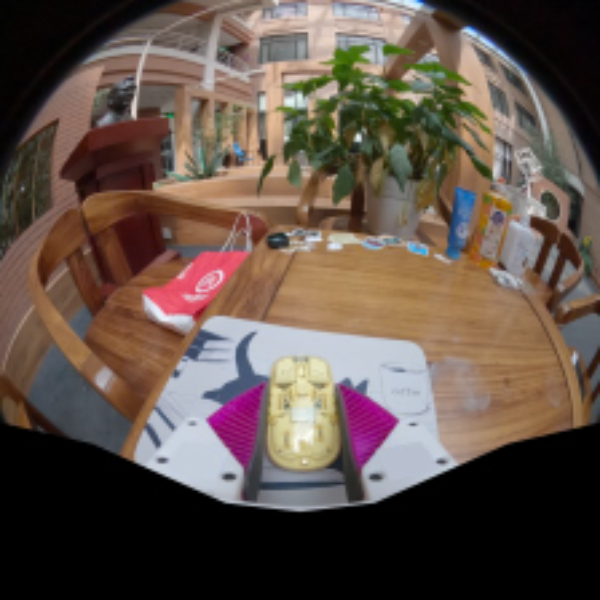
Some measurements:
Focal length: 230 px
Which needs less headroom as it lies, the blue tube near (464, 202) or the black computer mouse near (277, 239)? The black computer mouse is less tall.
